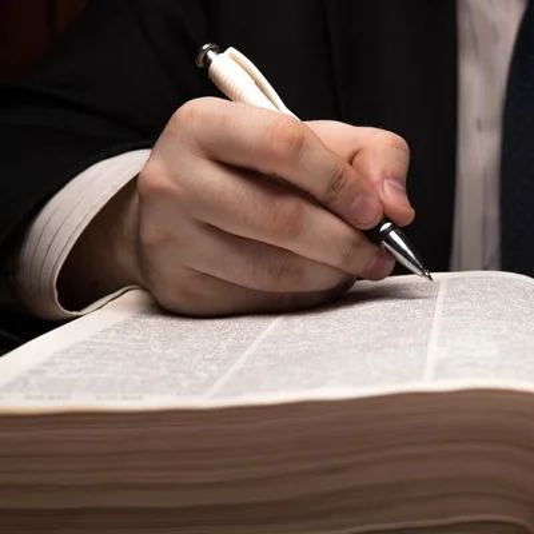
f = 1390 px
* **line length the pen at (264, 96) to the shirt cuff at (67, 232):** 10.3 centimetres
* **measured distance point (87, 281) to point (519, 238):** 23.4 centimetres
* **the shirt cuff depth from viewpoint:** 56.6 centimetres
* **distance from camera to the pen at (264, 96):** 53.4 centimetres
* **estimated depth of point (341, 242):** 50.1 centimetres
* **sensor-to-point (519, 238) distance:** 72.1 centimetres
